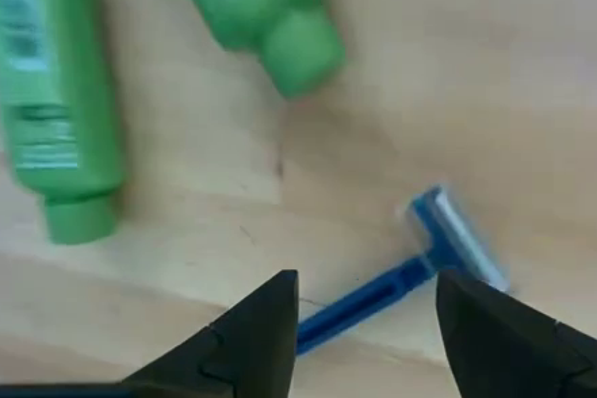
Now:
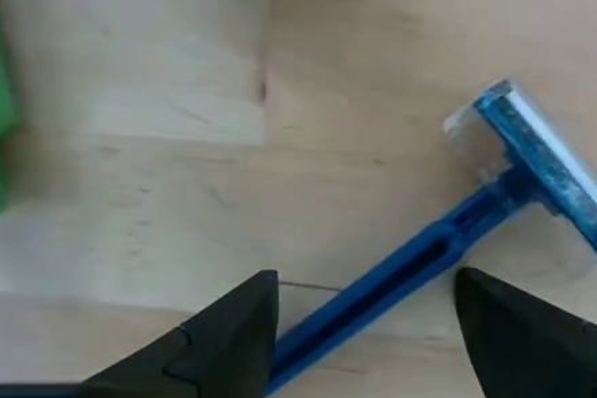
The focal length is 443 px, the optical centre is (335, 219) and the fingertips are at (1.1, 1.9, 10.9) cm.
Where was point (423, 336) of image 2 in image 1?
[386, 345]
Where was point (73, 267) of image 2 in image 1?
[155, 269]
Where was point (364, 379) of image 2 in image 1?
[345, 373]
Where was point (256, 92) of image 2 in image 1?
[275, 169]
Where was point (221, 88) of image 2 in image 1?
[252, 164]
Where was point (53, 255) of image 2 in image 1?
[143, 260]
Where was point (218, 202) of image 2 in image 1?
[249, 238]
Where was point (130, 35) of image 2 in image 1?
[199, 127]
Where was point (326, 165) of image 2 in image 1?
[319, 224]
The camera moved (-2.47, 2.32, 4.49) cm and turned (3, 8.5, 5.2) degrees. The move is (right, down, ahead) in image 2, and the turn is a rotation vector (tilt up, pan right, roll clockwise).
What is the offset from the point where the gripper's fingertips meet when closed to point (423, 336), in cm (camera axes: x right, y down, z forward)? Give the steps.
In image 1: (386, 345)
Lens distortion: small
Without the rotation = (386, 345) rotated by (-3, -8.5, -5.2) degrees = (333, 367)
Parallax in x = 333 - 423 = -90 px
Pixels from centre = 333 - 335 = -2 px
Depth = (focal length × move right - pixels from centre × move ahead) / parallax = (443 × (-2.47) - (-2) × 4.49) / (-90) = (-1094.21 - (-8.98)) / (-90) = -1085.23 / (-90) = 12.1 cm
Right of the camera = (x - centre x) × depth / focal length = (423 - 335) × 12.1 / 443 = 2.4 cm
Down from the camera = (y - centre y) × depth / focal length = (336 - 219) × 12.1 / 443 = 3.2 cm
Offset = (right, down, depth) - fingertips = (2.4, 3.2, 12.1) - (1.1, 1.9, 10.9) = (1.3, 1.3, 1.2) cm
Between the fingers? maybe
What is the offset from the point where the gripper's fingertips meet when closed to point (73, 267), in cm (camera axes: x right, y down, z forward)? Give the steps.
In image 1: (155, 269)
Lens distortion: small
Without the rotation = (155, 269) rotated by (-3, -8.5, -5.2) degrees = (78, 318)
Parallax in y = 318 - 267 = 51 px
Pixels from centre = 318 - 219 = 99 px
Depth = (focal length × move down - pixels from centre × move ahead) / parallax = (443 × 2.32 - 99 × 4.49) / 51 = (1027.76 - 444.51) / 51 = 583.25 / 51 = 11.4 cm
Right of the camera = (x - centre x) × depth / focal length = (73 - 335) × 11.4 / 443 = -6.7 cm
Down from the camera = (y - centre y) × depth / focal length = (267 - 219) × 11.4 / 443 = 1.2 cm
Offset = (right, down, depth) - fingertips = (-6.7, 1.2, 11.4) - (1.1, 1.9, 10.9) = (-7.8, -0.7, 0.5) cm
Between the fingers? no
